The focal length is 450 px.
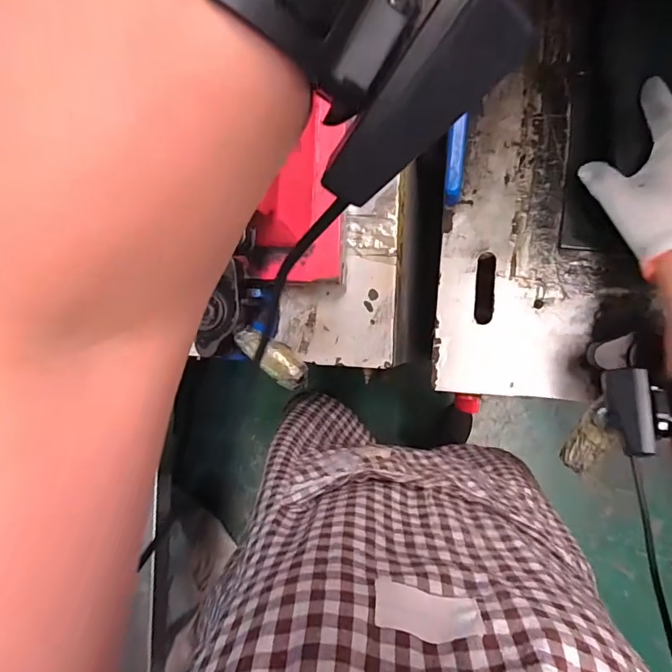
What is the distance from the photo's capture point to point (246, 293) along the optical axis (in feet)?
1.710

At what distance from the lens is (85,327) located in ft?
0.412

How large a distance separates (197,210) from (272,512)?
0.294m

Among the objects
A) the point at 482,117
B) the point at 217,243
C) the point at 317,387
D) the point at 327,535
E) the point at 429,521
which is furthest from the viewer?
the point at 317,387

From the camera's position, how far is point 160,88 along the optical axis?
4.05 inches

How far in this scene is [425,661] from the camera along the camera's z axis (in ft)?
0.719

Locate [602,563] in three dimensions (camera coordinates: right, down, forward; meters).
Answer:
(0.753, 0.642, 1.251)

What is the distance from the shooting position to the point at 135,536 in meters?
0.164

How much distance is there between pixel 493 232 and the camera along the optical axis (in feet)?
1.646

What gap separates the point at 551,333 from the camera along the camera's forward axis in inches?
19.21

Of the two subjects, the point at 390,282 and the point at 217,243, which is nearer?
the point at 217,243

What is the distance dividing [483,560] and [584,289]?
0.313m

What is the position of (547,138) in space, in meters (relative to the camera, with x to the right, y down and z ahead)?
(0.234, -0.219, 0.494)

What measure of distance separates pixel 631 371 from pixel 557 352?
127 millimetres

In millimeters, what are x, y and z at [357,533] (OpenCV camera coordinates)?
(15, 133, 305)

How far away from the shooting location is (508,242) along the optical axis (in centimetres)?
49.9

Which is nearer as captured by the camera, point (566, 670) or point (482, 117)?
point (566, 670)

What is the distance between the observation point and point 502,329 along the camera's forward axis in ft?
1.649

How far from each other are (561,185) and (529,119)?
0.084 meters

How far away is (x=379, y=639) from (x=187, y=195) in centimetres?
22.0

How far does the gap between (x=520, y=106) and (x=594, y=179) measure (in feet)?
0.447

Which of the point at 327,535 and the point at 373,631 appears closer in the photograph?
the point at 373,631

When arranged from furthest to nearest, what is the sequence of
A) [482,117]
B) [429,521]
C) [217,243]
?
1. [482,117]
2. [429,521]
3. [217,243]
